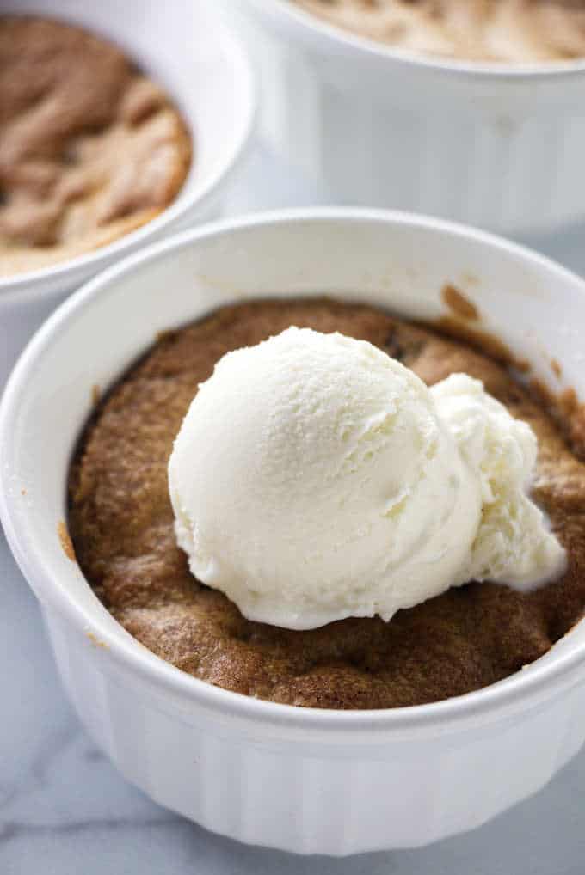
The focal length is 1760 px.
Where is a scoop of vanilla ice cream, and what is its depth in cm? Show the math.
Location: (351, 482)
Edges: (173, 461), (540, 514)
Size in pixels = √((540 − 173)² + (514 − 461)²) = 371 px
True size ≈ 6.2 cm
Depth = focal length × true size ÷ size in pixels = 1760 × 6.2 ÷ 371 = 29.4 cm
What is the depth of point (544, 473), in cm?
31.5
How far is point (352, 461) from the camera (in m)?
0.29
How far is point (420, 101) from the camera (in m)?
0.39
